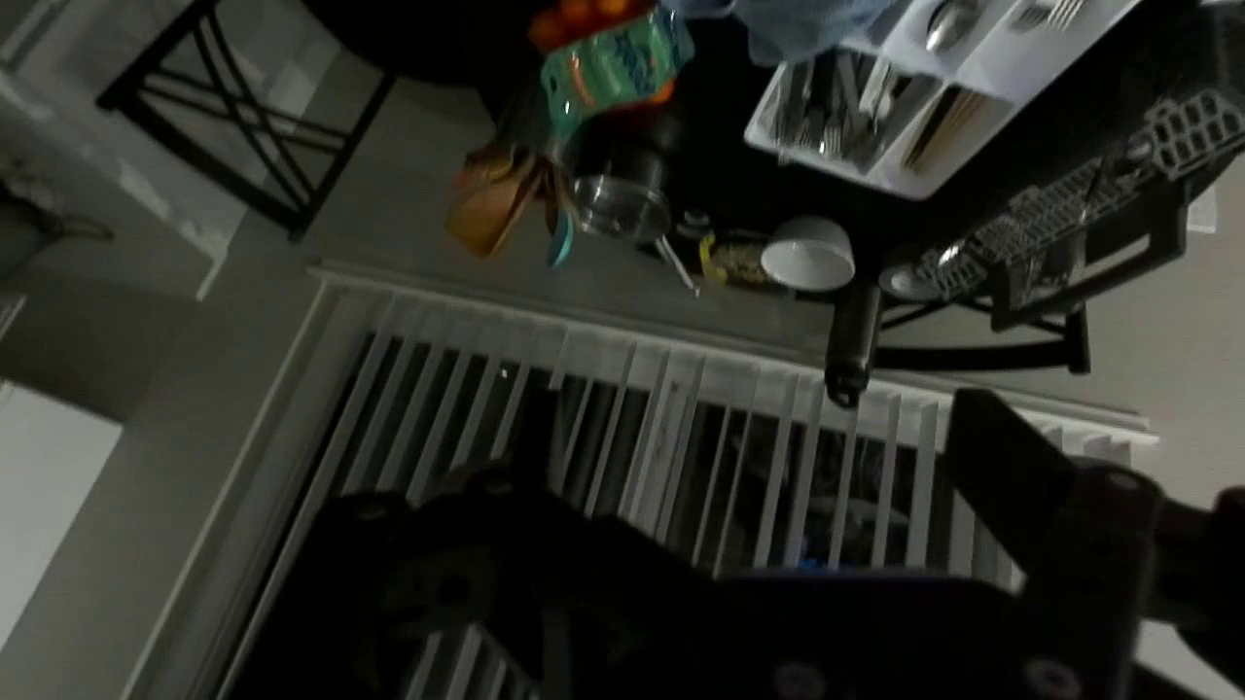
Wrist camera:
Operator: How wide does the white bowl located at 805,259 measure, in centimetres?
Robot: The white bowl located at 805,259: about 13.6 centimetres.
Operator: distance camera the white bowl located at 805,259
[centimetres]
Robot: It's 115.0 centimetres away.
